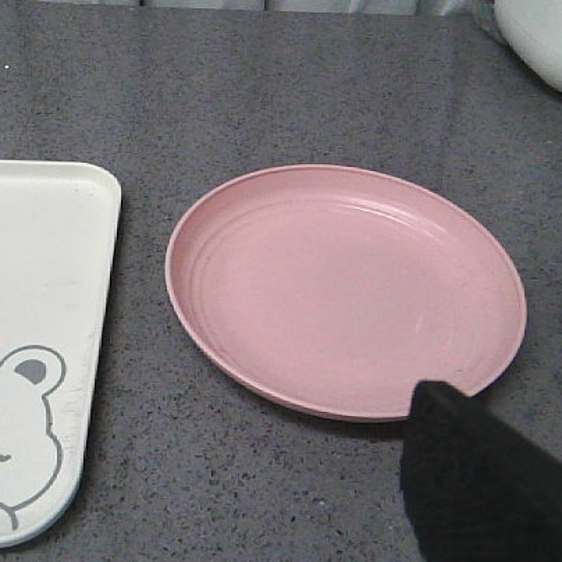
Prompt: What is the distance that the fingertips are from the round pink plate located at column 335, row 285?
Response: I estimate 30.3 centimetres.

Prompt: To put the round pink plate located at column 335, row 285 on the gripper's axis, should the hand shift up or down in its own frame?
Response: It's down in the gripper's frame.

